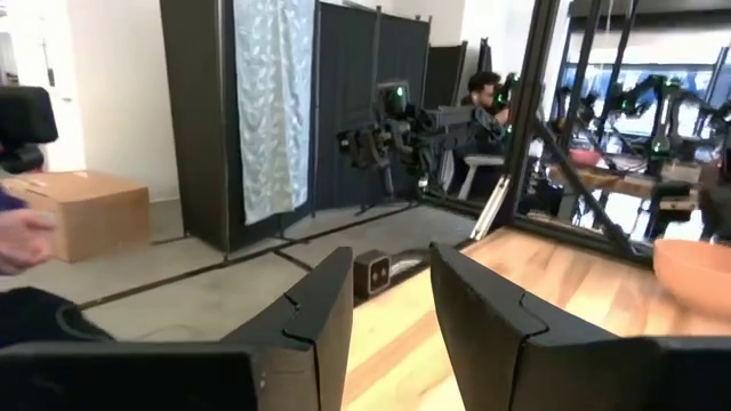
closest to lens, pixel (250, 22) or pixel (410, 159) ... Pixel (410, 159).
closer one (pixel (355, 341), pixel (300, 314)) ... Pixel (300, 314).
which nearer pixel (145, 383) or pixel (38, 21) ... Pixel (145, 383).
